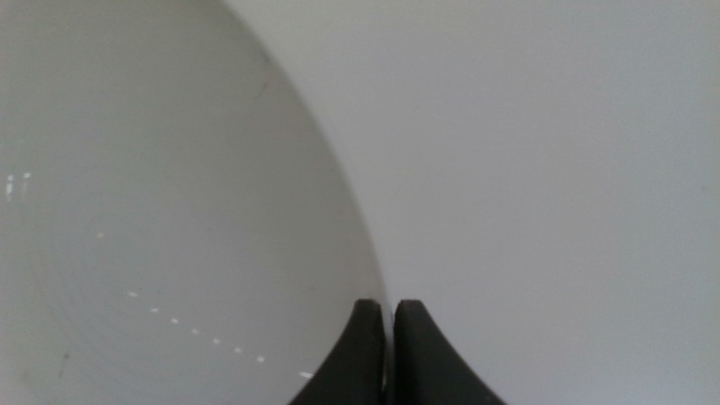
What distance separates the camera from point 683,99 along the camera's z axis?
0.606 ft

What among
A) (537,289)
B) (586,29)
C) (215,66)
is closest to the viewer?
(215,66)

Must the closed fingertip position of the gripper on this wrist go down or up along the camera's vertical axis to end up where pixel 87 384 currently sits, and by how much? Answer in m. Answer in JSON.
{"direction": "down", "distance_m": 0.024}

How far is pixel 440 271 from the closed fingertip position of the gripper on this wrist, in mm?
92

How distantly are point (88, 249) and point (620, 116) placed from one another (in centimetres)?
18.4

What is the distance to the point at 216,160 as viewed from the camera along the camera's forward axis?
140 millimetres

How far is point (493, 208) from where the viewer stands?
20.0 cm

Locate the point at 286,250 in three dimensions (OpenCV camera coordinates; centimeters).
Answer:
(-2.1, 1.4, 14.4)

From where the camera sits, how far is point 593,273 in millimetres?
203

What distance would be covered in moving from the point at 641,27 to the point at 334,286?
142 mm

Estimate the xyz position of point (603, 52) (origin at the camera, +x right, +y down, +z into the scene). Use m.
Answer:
(0.088, -0.054, 0.184)

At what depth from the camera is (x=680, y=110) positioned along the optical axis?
0.186 metres

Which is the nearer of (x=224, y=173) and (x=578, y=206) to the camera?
(x=224, y=173)

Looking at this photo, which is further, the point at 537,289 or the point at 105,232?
the point at 537,289

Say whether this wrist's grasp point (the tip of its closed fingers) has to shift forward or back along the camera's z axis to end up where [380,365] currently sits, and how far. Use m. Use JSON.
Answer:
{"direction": "back", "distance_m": 0.022}

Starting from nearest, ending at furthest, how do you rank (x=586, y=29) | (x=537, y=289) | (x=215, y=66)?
1. (x=215, y=66)
2. (x=586, y=29)
3. (x=537, y=289)

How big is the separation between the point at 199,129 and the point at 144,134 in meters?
0.016

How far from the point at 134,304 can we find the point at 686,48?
0.666 ft

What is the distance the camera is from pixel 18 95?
0.140 m

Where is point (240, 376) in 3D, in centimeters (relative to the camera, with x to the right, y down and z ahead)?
(-3.5, 5.1, 15.1)

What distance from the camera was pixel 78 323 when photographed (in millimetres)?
152

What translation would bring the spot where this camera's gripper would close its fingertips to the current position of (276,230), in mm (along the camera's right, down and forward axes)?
(-30, -24, 24)

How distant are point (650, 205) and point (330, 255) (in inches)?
5.10

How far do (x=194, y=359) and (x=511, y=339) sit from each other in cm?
12.7

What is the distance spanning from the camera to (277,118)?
0.453 ft

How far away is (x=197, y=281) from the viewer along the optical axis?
0.147m

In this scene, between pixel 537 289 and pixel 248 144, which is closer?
pixel 248 144
